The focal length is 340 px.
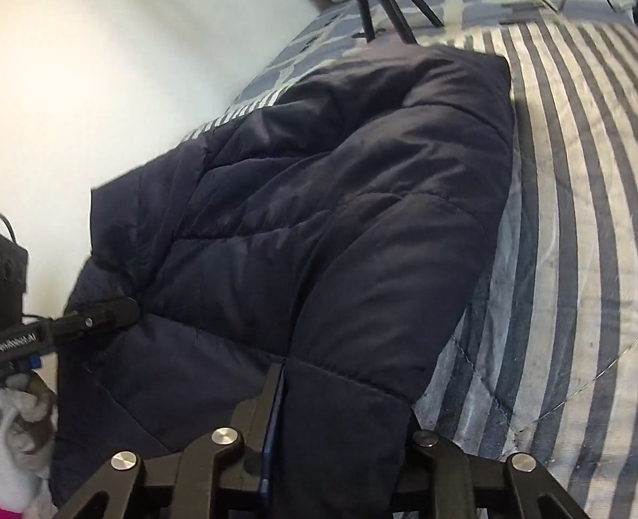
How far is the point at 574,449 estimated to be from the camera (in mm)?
89

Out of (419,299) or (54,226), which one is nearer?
(419,299)

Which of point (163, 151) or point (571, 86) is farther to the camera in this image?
point (163, 151)

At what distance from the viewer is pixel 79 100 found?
34.9 cm

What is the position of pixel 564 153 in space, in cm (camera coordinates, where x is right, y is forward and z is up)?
(15.6, 16.5, 7.1)

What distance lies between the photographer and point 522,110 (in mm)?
204

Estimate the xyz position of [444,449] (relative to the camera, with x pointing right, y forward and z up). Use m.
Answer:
(0.031, 0.068, -0.046)

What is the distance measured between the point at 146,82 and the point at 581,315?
0.589m

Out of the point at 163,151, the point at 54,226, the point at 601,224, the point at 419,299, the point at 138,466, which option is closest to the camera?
the point at 138,466

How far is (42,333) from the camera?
15.0 cm

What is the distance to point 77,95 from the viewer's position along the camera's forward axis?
345mm

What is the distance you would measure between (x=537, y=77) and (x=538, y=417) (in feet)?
0.867

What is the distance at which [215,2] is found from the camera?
1.626 ft

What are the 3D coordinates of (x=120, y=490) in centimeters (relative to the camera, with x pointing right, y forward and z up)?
(-4.2, 4.9, -4.8)

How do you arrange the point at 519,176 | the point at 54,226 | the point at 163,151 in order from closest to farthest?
the point at 519,176 < the point at 54,226 < the point at 163,151

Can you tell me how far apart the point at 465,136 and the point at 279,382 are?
12.8 cm

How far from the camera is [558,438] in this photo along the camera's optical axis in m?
0.095

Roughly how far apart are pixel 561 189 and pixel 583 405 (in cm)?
12.1

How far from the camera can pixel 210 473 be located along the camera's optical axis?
0.058 m

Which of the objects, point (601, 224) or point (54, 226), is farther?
point (54, 226)

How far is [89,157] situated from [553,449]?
21.78 inches

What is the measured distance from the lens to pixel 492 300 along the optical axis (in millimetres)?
152

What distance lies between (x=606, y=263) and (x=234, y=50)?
666 millimetres
